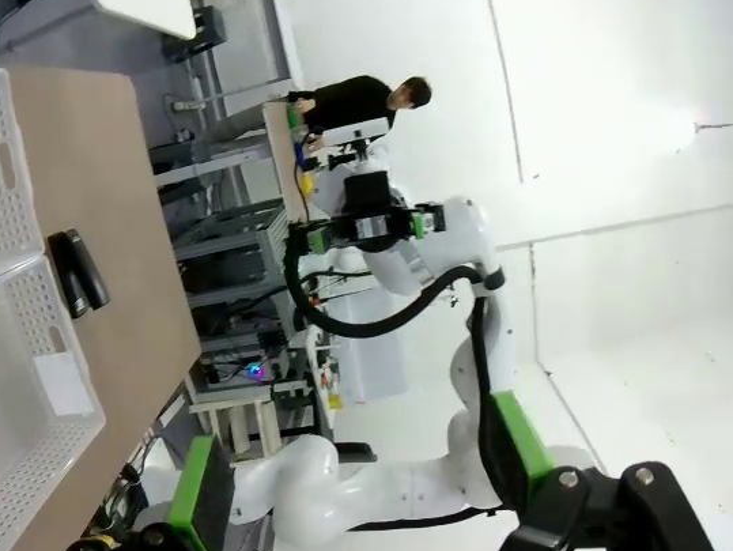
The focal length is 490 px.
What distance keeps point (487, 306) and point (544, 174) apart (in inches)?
156.30

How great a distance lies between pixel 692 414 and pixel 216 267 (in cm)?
384.3

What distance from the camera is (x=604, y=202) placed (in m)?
4.351

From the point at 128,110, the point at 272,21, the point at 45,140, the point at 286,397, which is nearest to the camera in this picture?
the point at 45,140

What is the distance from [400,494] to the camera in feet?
2.694

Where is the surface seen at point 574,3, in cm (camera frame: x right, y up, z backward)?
(190.0, 244.5, -371.0)

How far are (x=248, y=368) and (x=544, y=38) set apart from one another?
3.667m

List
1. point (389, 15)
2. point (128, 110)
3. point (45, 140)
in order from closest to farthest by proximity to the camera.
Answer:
point (45, 140), point (128, 110), point (389, 15)

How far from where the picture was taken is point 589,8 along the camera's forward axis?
3710 millimetres

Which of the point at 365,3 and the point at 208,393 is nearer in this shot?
the point at 208,393

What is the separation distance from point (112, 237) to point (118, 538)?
0.523 metres

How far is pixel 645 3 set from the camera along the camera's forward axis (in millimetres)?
3604

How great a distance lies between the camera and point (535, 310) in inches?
188.85

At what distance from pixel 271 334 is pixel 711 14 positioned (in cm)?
498.2

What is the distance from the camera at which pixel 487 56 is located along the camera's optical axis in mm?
3985

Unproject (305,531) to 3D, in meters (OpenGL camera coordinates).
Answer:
(-0.107, -0.463, -0.808)

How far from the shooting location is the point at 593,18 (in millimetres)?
3737

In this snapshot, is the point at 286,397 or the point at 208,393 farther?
the point at 286,397

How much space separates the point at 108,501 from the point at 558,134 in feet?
14.564

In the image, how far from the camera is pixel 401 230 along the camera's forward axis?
51.7 cm

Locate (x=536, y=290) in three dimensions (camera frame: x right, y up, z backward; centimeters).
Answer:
(169.5, -14.5, -472.5)

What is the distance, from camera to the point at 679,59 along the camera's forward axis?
3748mm

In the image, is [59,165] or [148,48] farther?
[148,48]
